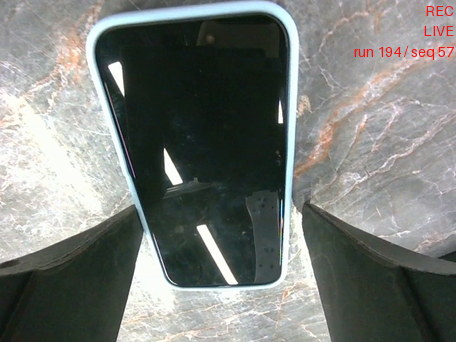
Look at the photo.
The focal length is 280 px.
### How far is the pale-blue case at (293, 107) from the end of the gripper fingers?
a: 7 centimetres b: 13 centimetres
a: 7 centimetres

